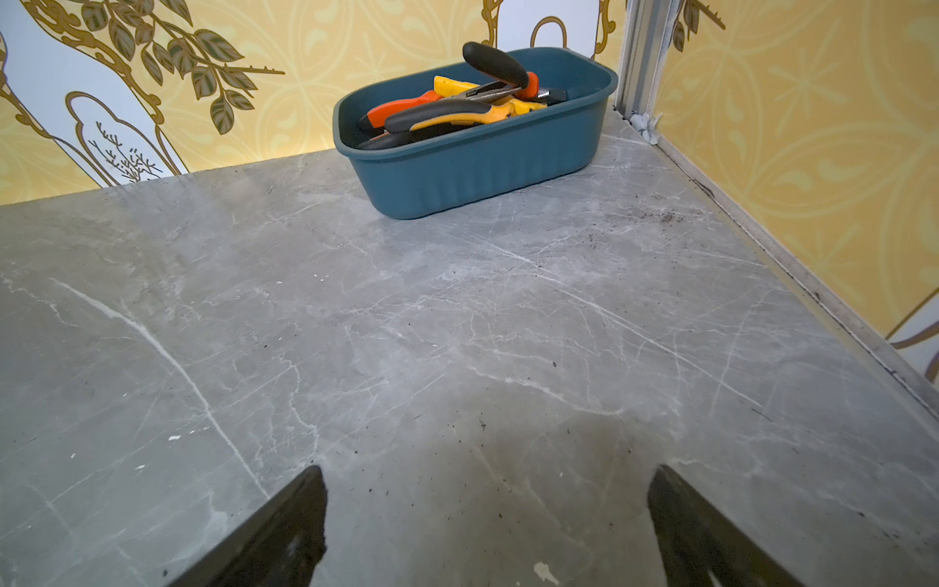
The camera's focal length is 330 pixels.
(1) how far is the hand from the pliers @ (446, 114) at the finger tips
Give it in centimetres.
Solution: 26.5
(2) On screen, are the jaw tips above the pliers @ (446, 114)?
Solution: no
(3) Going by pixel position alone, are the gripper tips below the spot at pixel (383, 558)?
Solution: no
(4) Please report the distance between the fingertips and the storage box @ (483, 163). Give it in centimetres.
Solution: 23.5
